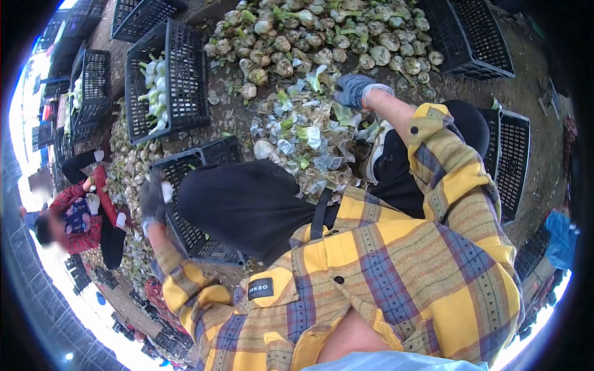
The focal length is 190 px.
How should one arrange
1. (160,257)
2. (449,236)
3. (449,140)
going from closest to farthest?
(449,236)
(449,140)
(160,257)

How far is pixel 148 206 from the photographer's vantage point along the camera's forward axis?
0.982 feet

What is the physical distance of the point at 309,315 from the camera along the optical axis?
192 mm

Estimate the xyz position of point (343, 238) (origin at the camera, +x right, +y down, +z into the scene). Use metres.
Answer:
(0.073, 0.080, 0.262)

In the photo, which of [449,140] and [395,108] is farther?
[395,108]

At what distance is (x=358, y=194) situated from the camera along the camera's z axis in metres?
0.396

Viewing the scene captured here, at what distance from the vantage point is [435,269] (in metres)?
0.139

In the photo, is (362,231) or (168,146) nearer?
(362,231)

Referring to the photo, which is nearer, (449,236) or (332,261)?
(449,236)

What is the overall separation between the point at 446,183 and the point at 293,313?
259 mm

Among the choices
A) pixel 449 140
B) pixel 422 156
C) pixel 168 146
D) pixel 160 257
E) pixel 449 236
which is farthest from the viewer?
pixel 168 146

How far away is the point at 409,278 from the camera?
0.154m

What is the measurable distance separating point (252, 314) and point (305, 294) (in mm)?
74

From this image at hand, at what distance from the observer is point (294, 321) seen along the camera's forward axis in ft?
0.615

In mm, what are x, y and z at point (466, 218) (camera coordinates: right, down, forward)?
(202, 40, 148)

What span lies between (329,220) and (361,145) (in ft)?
1.223

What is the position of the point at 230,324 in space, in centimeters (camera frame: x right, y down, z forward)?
(-8.6, 19.3, 19.7)

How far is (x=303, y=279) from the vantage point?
0.232 metres

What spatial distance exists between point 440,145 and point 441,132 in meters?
0.025

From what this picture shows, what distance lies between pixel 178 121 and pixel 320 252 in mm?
571

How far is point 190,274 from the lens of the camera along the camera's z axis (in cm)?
30.7

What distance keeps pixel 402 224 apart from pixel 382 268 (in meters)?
0.064

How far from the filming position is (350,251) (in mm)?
237
